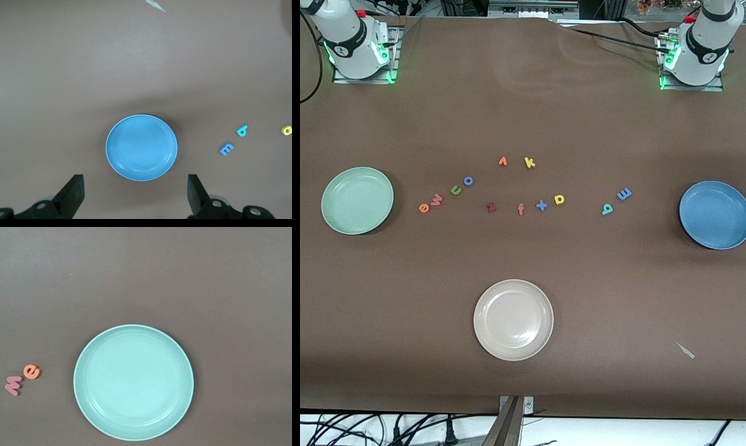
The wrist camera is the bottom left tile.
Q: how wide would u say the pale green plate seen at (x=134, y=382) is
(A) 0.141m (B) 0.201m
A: (B)
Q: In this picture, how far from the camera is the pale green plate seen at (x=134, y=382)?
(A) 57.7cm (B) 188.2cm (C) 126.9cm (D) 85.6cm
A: (A)
